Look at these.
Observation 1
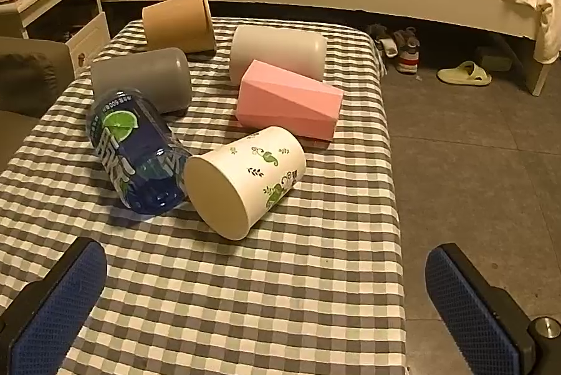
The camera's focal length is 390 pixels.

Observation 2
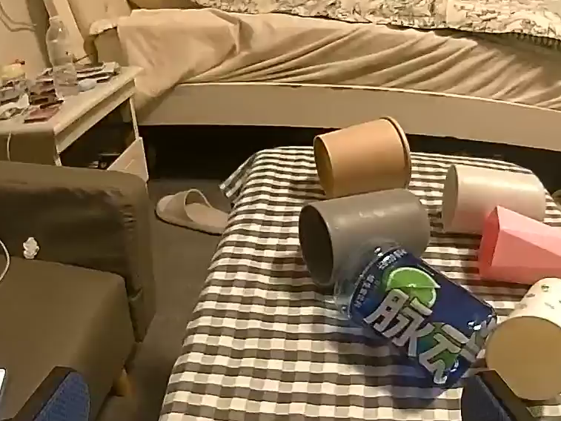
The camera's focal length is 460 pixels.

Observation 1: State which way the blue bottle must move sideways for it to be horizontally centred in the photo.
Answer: Right
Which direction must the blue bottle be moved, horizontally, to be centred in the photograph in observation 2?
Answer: Left
